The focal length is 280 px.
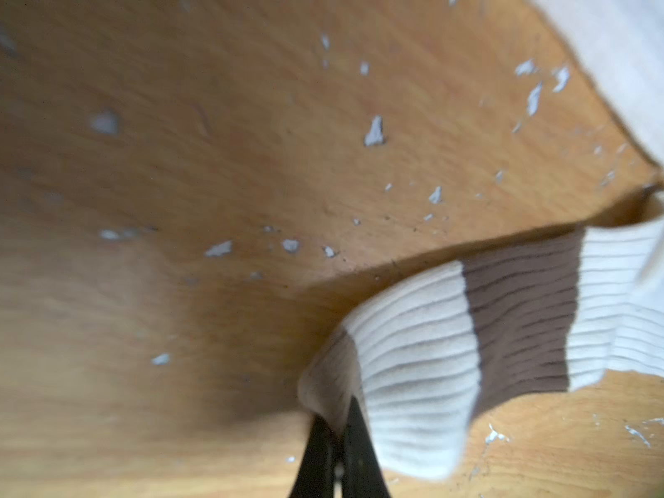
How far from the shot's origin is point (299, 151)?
7.3 cm

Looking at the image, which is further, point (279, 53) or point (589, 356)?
point (589, 356)

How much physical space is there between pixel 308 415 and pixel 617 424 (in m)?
0.213

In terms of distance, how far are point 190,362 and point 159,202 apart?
4.4 cm

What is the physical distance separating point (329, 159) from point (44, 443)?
109mm

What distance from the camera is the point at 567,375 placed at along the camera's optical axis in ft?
0.449

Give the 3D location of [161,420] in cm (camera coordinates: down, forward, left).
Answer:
(4.9, 8.4, 5.2)

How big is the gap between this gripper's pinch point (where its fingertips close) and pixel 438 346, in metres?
0.045

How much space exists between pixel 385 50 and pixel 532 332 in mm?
120

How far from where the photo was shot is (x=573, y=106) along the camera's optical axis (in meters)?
0.094

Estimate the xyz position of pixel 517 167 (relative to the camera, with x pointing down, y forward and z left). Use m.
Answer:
(-0.026, 0.095, -0.062)

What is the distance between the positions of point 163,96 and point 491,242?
0.107m

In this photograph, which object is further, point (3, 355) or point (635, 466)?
point (635, 466)

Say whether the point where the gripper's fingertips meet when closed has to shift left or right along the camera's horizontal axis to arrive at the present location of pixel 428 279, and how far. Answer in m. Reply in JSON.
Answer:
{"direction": "right", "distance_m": 0.034}

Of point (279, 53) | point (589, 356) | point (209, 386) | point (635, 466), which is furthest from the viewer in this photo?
point (635, 466)

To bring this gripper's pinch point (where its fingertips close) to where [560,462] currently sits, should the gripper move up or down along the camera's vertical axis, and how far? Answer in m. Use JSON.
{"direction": "down", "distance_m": 0.074}

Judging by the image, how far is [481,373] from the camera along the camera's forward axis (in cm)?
11.4

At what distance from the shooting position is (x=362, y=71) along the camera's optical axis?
72 mm

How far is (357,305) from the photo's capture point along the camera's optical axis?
9.2 centimetres

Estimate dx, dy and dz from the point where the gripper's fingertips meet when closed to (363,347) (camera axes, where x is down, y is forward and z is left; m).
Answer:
(-0.019, 0.001, -0.012)

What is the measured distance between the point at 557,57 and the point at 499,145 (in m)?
0.029

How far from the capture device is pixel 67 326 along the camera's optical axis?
7.0 centimetres

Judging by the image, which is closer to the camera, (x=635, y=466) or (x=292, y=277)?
(x=292, y=277)

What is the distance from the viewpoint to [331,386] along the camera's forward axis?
8.8 centimetres

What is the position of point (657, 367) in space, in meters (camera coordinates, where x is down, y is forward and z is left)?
(0.064, 0.162, -0.188)

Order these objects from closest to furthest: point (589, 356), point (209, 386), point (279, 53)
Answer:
point (279, 53)
point (209, 386)
point (589, 356)

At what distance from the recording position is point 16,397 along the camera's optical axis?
71mm
